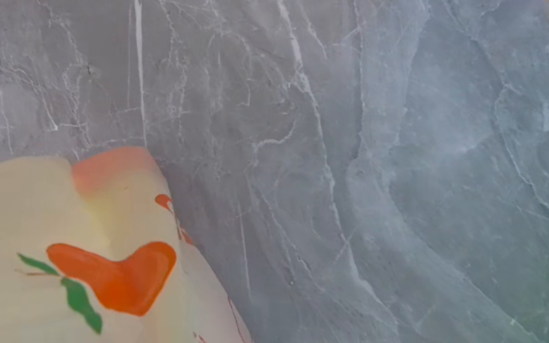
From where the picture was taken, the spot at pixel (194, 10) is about 39.0 centimetres away.
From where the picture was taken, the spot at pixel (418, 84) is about 41.1 centimetres away.
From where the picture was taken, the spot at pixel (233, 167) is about 35.6 centimetres away.
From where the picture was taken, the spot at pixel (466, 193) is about 38.9 centimetres away.
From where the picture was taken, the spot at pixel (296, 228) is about 35.2 centimetres away.
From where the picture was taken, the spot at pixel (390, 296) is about 35.2 centimetres away.
